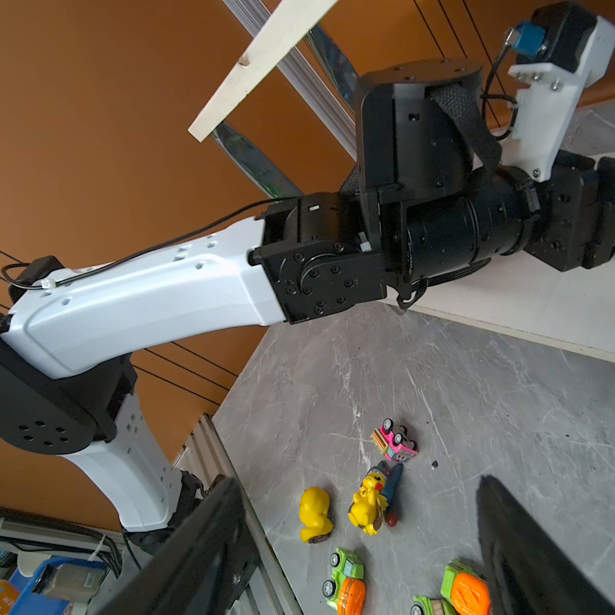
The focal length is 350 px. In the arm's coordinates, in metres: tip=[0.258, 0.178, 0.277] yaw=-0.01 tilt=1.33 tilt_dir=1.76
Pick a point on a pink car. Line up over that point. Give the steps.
Pink car: at (394, 445)
Going straight down, the gripper lands at: (598, 599)
Gap right in the picture ≈ -0.140 m
Gap up in the picture ≈ 0.135 m
Picture right, in the arm's axes = (cos(yaw), sin(yaw)) = (cos(-0.01), sin(-0.01)) = (1.000, -0.010)
Picture up, in the arm's axes = (-sin(yaw), cos(yaw)) = (0.010, 1.000)
Move = gap right × picture right + gap up × picture up = -0.140 × (1.000, -0.010) + 0.135 × (0.010, 1.000) = (-0.139, 0.136) m
Target = tip + move = (0.258, 0.178) + (-0.139, 0.136) = (0.119, 0.314) m
Length of the move = √((-0.139)² + 0.136²) = 0.194 m
Lined up before the move (within 0.02 m)? 0.194 ≥ 0.02, so no
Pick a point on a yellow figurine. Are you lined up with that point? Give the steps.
Yellow figurine: at (313, 511)
Going straight down, the gripper lands at: (598, 599)
Gap right in the picture ≈ -0.263 m
Gap up in the picture ≈ 0.095 m
Picture right, in the arm's axes = (cos(yaw), sin(yaw)) = (cos(-0.01), sin(-0.01)) = (1.000, -0.010)
Picture up, in the arm's axes = (-sin(yaw), cos(yaw)) = (0.010, 1.000)
Move = gap right × picture right + gap up × picture up = -0.263 × (1.000, -0.010) + 0.095 × (0.010, 1.000) = (-0.262, 0.098) m
Target = tip + move = (0.258, 0.178) + (-0.262, 0.098) = (-0.004, 0.276) m
Length of the move = √((-0.262)² + 0.098²) = 0.280 m
Lined up (within 0.02 m)? 0.280 ≥ 0.02, so no
